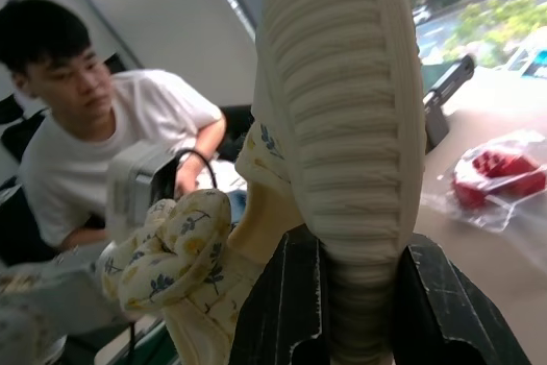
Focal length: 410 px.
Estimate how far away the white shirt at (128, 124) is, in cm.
93.4
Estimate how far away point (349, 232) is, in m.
0.073
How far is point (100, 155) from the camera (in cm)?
92.8
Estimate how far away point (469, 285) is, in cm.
7.0
